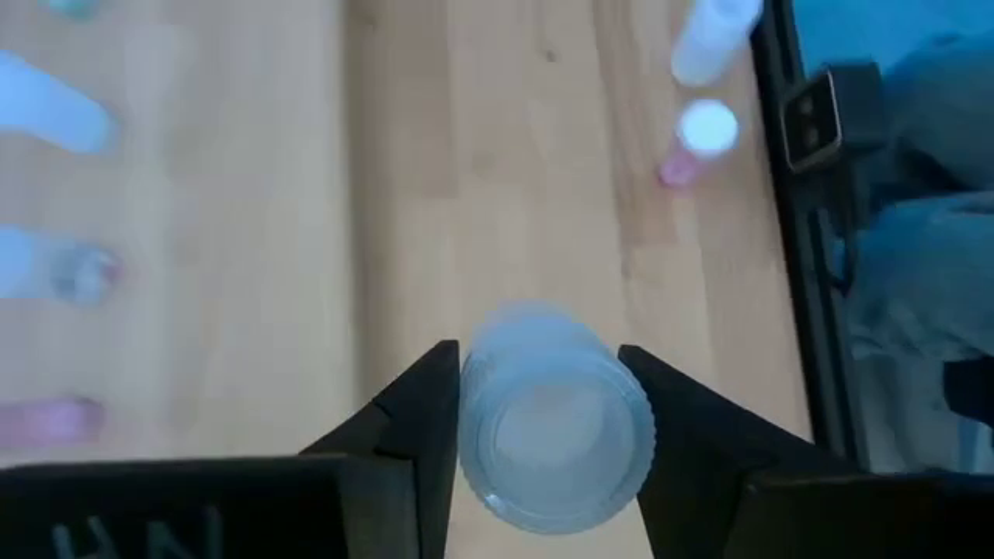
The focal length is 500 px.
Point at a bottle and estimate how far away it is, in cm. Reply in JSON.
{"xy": [699, 39], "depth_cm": 27.1}
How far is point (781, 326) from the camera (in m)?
0.29
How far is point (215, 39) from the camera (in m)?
0.28
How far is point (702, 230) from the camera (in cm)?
30.0
